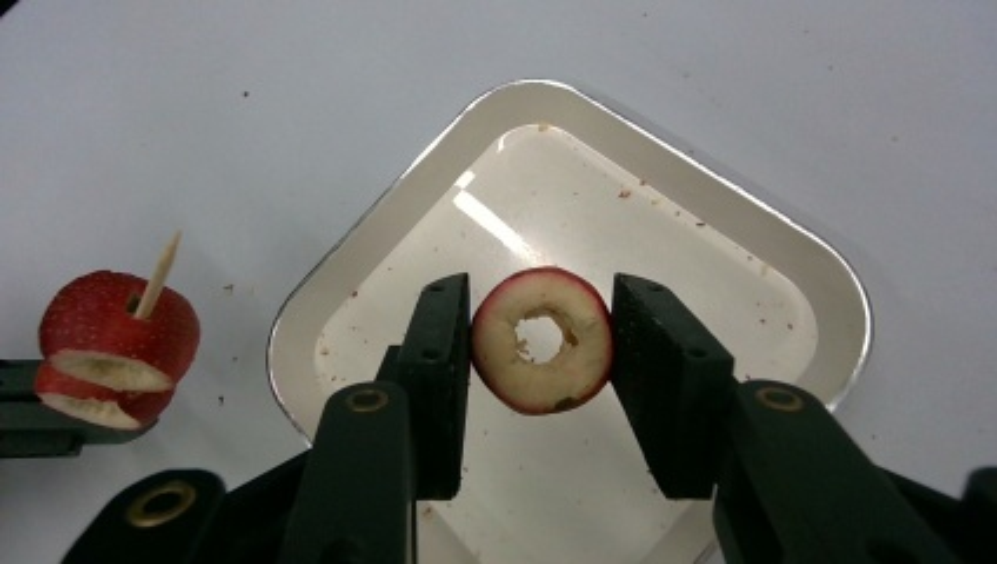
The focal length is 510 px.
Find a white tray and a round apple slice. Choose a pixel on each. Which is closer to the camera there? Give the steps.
White tray: pixel (544, 184), depth ≈ 19.0 cm
Round apple slice: pixel (549, 386), depth ≈ 8.1 cm
Compare the depths: 8.1 < 19.0
Answer: round apple slice
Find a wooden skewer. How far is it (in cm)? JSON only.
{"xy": [154, 287], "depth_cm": 13.1}
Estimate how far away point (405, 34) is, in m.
0.236
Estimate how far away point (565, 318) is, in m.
0.083
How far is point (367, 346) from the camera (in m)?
0.189
